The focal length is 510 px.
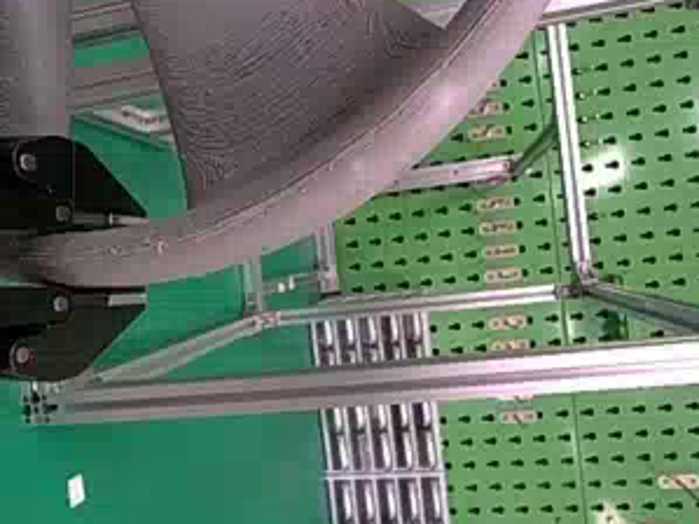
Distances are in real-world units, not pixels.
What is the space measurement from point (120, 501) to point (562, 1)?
445 mm

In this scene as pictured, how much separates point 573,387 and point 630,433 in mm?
944

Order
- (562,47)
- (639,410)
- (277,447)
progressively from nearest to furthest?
(562,47) → (277,447) → (639,410)

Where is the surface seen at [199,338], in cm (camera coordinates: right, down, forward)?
(-15.0, 7.6, 50.7)

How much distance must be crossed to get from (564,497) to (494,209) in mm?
619

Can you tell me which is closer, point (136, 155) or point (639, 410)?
point (136, 155)

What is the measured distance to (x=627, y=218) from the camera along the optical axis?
101.5 cm

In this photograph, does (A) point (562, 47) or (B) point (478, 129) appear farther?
(B) point (478, 129)

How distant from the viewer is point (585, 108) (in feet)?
3.36

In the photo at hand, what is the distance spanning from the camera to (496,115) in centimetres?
105.4

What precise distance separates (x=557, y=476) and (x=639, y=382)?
94.1 centimetres

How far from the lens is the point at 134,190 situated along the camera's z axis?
1.543 ft

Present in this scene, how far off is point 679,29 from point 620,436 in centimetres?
82.7

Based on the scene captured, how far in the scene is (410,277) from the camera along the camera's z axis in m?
1.09

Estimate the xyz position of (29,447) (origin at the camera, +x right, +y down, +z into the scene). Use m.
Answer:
(-0.199, 0.116, 0.311)

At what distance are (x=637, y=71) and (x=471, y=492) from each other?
938mm

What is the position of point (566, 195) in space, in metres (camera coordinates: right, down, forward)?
(0.263, -0.081, 0.610)

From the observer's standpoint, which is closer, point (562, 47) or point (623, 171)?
point (562, 47)

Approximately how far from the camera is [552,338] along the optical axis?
1.04m

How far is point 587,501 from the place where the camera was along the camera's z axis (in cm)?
104.2

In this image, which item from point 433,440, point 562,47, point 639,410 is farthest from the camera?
point 639,410

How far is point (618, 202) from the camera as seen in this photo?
1.02 meters

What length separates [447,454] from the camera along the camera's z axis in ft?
3.58
